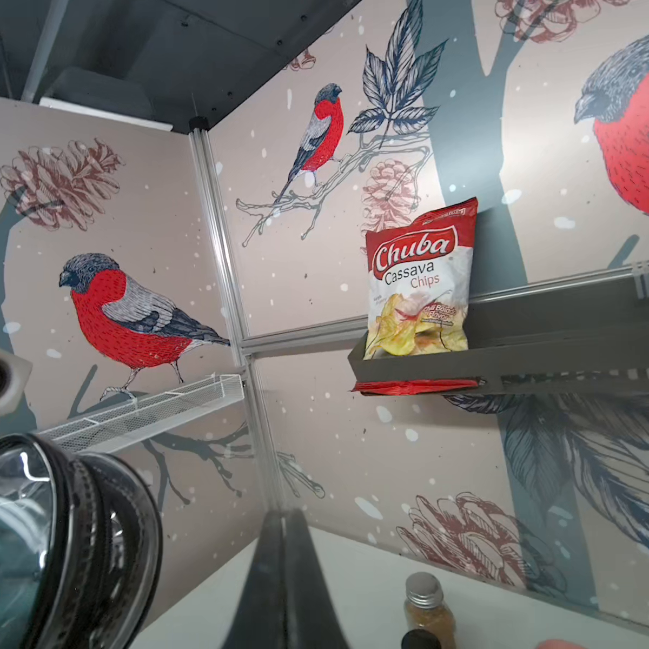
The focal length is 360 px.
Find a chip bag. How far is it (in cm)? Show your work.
Location: (422, 255)
Opposite edges: (369, 278), (468, 279)
Size in the image = √((468 - 369)² + (279 - 278)²) = 99 px
Real size ≈ 15.3 cm
Distance = focal length × real size / size in the image = 360 × 15.3 / 99 = 55.6 cm
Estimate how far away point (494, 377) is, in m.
0.425
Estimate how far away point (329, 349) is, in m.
0.784
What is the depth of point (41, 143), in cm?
69.1
